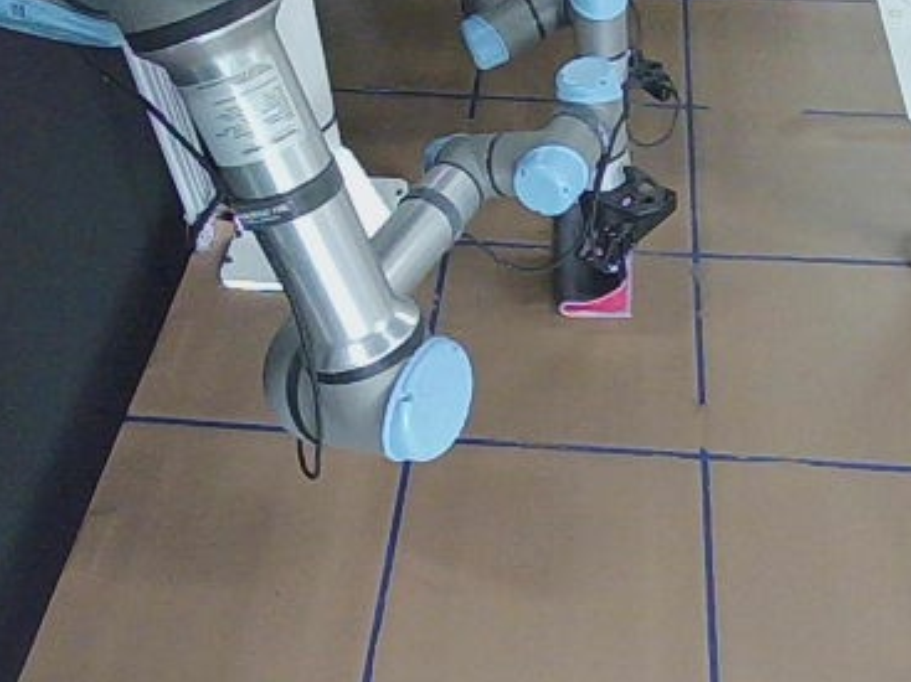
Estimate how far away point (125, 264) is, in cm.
142.7
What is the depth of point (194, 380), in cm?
130.5
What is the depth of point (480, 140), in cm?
110.6
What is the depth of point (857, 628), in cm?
109.0
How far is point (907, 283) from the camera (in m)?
1.423
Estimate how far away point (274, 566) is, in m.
1.136
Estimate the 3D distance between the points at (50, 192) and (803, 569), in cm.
107.6
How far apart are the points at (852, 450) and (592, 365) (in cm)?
37.9
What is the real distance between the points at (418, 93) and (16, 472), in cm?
99.4
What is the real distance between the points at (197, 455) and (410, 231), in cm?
44.8
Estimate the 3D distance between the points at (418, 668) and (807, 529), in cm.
52.0
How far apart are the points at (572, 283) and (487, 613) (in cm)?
55.8
